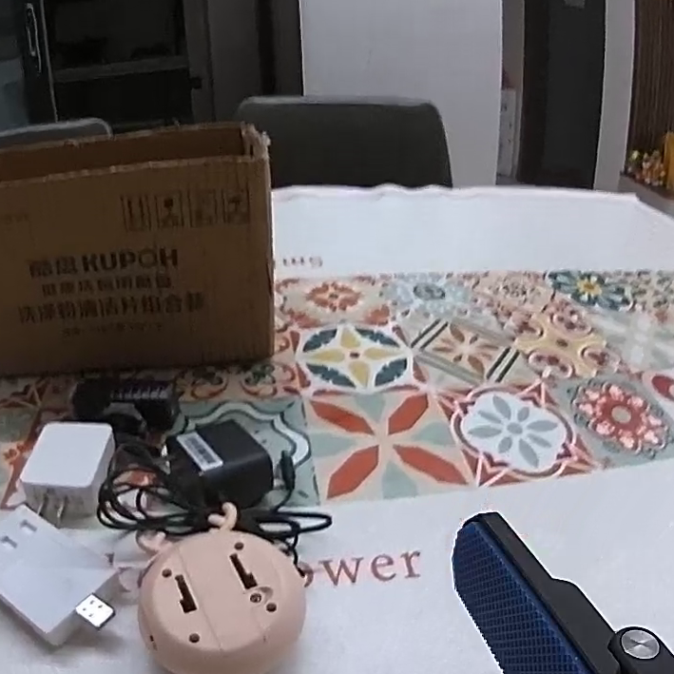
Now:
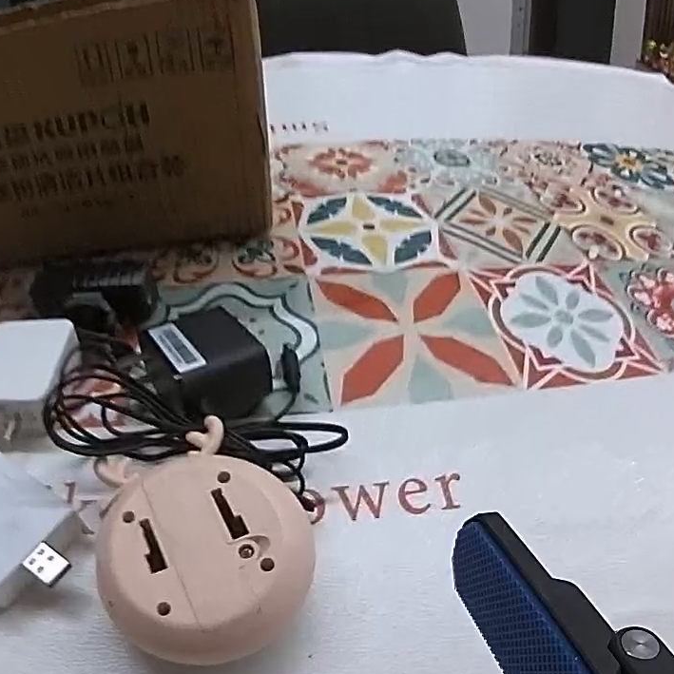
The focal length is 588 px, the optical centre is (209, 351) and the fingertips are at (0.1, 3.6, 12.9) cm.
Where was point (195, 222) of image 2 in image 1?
[210, 349]
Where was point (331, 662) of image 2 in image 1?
out of view
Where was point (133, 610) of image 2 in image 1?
[170, 640]
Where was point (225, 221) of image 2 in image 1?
[235, 348]
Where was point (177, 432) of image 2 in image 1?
[200, 515]
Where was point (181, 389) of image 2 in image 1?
[203, 483]
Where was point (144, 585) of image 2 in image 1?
[178, 621]
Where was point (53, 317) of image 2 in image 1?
[94, 422]
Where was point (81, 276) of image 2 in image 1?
[117, 389]
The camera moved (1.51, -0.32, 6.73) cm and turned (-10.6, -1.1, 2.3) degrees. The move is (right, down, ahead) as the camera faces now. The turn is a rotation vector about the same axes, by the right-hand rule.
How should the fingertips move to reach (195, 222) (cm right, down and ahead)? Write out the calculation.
In image 1: (210, 349)
Lens distortion: small
Corrected for the turn = (210, 349) rotated by (10.6, 1.1, -2.3) degrees = (219, 239)
Shift in x = 219 - 195 = 24 px
Pixels from centre = 219 - 209 = 10 px
Depth = (focal length * move right - pixels from centre * move ahead) / shift = (588 * 1.51 - 10 * 6.73) / 24 = (887.88 - 67.3) / 24 = 820.58 / 24 = 34.2 cm
Right of the camera = (x - centre x) * depth / focal length = (195 - 209) * 34.2 / 588 = -0.8 cm
Down from the camera = (y - centre y) * depth / focal length = (222 - 351) * 34.2 / 588 = -7.5 cm
Offset = (right, down, depth) - fingertips = (-0.8, -7.5, 34.2) - (0.1, 3.6, 12.9) = (-0.9, -11.1, 21.3) cm
Between the fingers? no
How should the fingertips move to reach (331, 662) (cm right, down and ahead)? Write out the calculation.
In image 1: out of view, so can't triangulate
Depth ≈ 16.7 cm
Right of the camera ≈ 3.9 cm
Down from the camera ≈ 10.0 cm
Offset = (right, down, depth) - fingertips = (3.9, 10.0, 16.7) - (0.1, 3.6, 12.9) = (3.8, 6.4, 3.8) cm
Between the fingers? no
